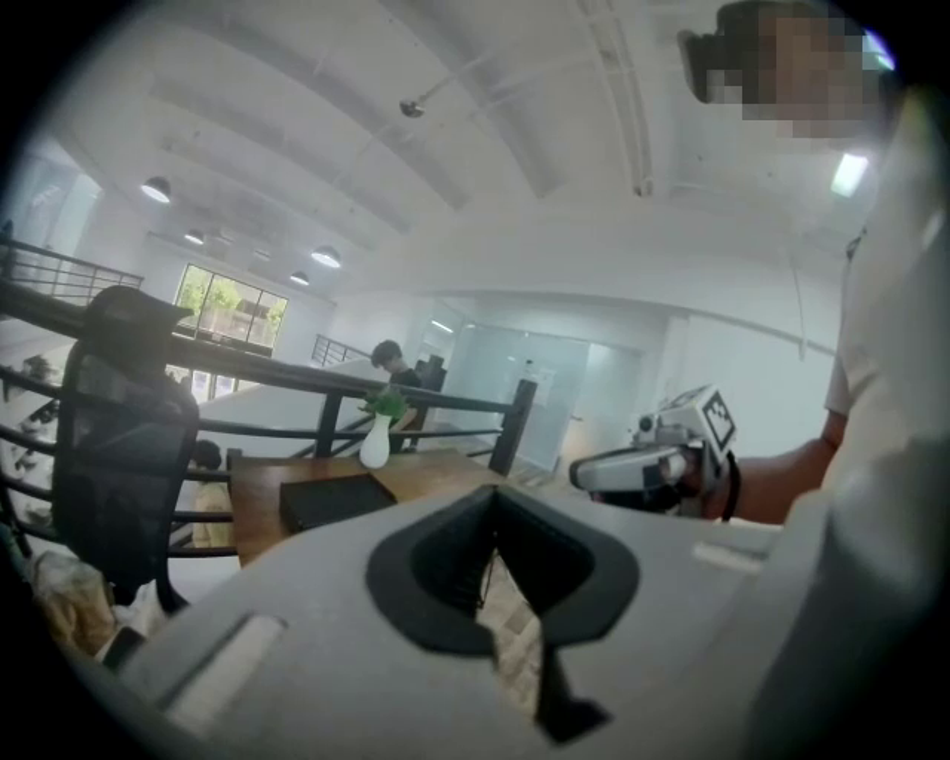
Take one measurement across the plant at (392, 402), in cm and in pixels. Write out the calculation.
True size ≈ 14.8 cm
Edge pixels: (367, 396), (407, 406)
Size in the image = sqrt((407 - 367)^2 + (406 - 396)^2) = 41 px
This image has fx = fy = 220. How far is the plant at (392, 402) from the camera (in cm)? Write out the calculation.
Distance = focal length * true size / size in the image = 220 * 14.8 / 41 = 79.4 cm
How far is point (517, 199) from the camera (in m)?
2.701
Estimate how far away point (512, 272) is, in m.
2.425
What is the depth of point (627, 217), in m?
1.797
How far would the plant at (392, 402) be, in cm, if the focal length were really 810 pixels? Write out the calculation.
Distance = focal length * true size / size in the image = 810 * 14.8 / 41 = 292.4 cm
